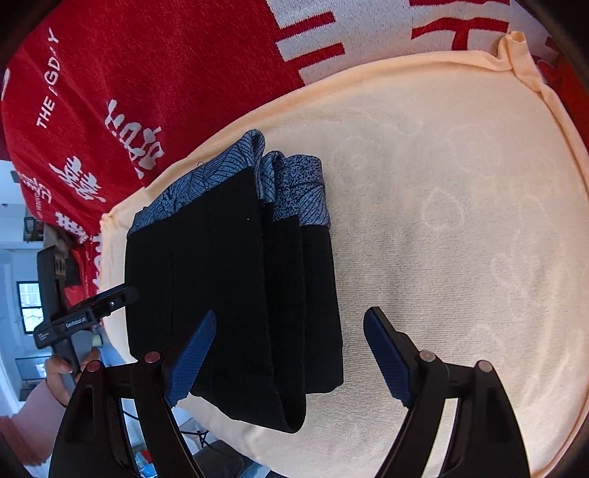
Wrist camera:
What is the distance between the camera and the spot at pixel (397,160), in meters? It's roughly 0.146 m from the lens.
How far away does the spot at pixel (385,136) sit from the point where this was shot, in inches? The camera is 6.0 in from the spot at pixel (385,136).
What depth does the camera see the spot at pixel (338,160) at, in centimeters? Looks like 17.3 cm.
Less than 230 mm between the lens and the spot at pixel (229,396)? Yep.
